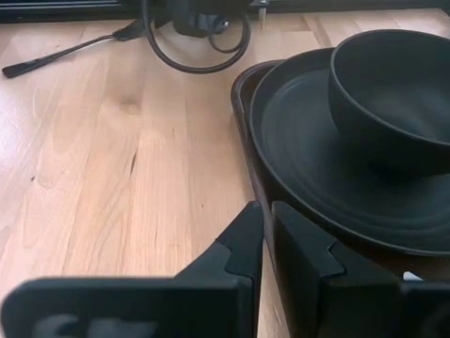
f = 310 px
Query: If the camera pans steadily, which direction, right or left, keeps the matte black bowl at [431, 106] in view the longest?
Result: Right
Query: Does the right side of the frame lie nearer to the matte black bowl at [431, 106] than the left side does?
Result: Yes
